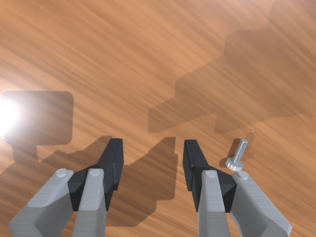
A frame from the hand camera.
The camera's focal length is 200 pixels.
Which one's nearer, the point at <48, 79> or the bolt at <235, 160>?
The point at <48, 79>.
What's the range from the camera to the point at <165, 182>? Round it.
Approximately 17 centimeters.
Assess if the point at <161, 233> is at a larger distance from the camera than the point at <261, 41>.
Yes.
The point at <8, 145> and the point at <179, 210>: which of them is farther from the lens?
The point at <179, 210>.
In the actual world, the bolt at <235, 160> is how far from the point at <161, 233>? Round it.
Approximately 11 centimeters.
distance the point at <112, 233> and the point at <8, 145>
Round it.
Approximately 12 centimeters.
